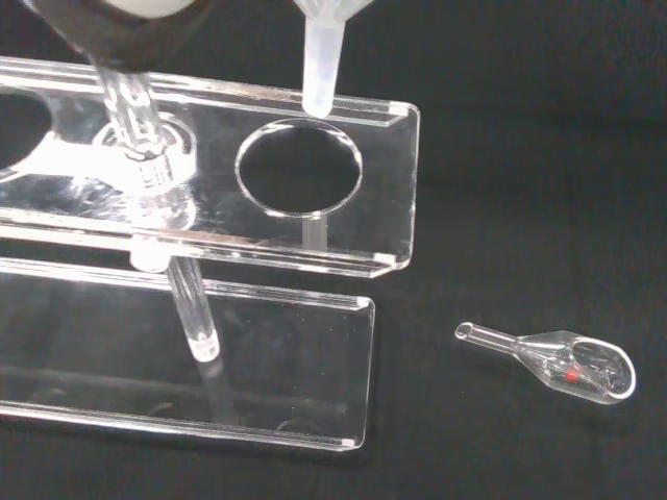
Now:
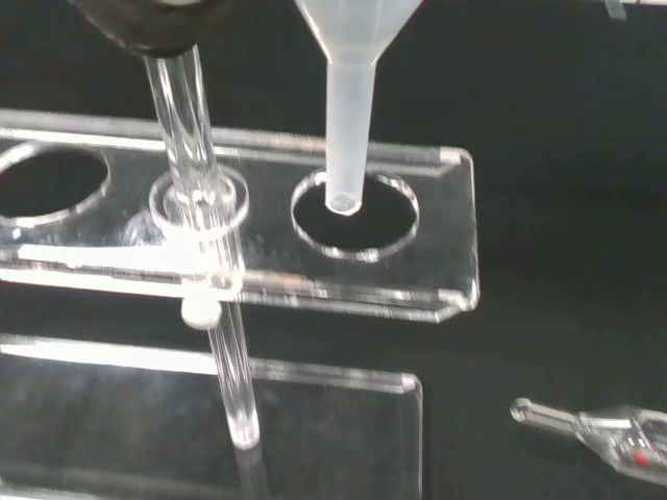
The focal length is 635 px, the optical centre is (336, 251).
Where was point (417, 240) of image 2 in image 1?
[358, 200]
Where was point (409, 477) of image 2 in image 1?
[358, 389]
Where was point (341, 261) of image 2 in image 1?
[282, 220]
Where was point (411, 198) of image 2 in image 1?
[356, 153]
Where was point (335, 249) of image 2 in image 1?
[277, 211]
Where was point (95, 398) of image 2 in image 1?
[62, 312]
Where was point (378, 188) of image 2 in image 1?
[325, 138]
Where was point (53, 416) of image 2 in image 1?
[22, 328]
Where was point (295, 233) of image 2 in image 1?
[239, 192]
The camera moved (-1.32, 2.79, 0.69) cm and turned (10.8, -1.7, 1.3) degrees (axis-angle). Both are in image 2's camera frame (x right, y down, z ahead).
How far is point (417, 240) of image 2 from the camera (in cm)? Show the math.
In image 1: (358, 200)
Lens distortion: small
Corrected for the turn = (358, 200) rotated by (-10.8, 1.7, -1.3) degrees = (377, 319)
Disparity in y = 319 - 240 = 79 px
Pixels from centre = 319 - 251 = 68 px
Depth = (focal length * move down - pixels from centre * move ahead) / disparity = (635 * 2.79 - 68 * 0.69) / 79 = (1771.65 - 46.92) / 79 = 1724.73 / 79 = 21.8 cm
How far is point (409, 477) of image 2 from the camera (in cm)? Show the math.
In image 1: (358, 389)
Lens distortion: small
Corrected for the turn = (358, 389) rotated by (-10.8, 1.7, -1.3) degrees = (384, 521)
Disparity in y = 521 - 477 = 44 px
Pixels from centre = 521 - 251 = 270 px
Depth = (focal length * move down - pixels from centre * move ahead) / disparity = (635 * 2.79 - 270 * 0.69) / 44 = (1771.65 - 186.3) / 44 = 1585.35 / 44 = 36.0 cm
